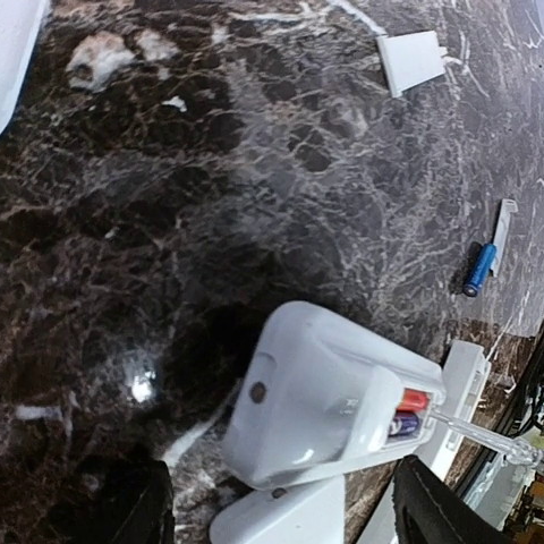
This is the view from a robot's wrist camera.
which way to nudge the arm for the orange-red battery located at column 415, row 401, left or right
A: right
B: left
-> A
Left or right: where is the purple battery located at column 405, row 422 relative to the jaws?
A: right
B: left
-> A
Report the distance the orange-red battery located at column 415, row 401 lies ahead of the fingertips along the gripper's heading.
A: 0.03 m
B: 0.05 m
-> B
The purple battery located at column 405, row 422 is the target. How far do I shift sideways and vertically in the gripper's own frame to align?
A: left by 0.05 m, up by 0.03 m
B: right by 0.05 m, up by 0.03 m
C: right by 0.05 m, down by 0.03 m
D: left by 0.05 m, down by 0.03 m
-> C
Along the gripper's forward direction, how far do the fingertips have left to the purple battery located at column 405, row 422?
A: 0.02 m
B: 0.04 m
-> B
